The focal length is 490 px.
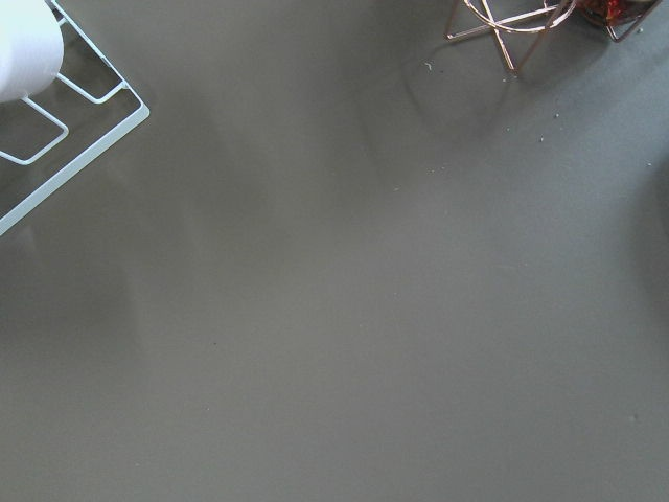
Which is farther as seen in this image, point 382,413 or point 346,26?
point 346,26

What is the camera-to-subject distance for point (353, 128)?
38.2cm

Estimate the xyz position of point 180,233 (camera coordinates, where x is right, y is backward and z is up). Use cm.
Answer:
(-11.8, -37.0, 1.5)

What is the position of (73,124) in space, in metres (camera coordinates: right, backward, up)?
(-0.206, -0.383, 0.102)

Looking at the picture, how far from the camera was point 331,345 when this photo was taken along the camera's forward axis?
356mm

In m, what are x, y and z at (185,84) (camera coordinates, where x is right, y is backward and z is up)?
(-0.119, -0.389, 0.136)

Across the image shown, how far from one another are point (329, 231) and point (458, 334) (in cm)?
12.2

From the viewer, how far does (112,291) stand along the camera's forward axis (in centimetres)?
36.4

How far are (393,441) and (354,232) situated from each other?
154 mm

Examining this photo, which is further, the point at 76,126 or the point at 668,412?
the point at 76,126

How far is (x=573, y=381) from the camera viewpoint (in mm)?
351

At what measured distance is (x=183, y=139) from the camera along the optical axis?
382 mm

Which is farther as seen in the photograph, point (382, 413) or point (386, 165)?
point (386, 165)

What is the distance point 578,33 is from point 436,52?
0.117m

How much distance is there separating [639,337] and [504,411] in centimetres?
11.4

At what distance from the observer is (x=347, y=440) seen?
0.346 meters

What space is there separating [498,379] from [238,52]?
0.322 m

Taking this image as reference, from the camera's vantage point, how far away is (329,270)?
0.365 m

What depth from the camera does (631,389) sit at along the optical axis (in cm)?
34.9

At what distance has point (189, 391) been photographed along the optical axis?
352 mm

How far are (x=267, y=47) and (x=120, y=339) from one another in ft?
0.834
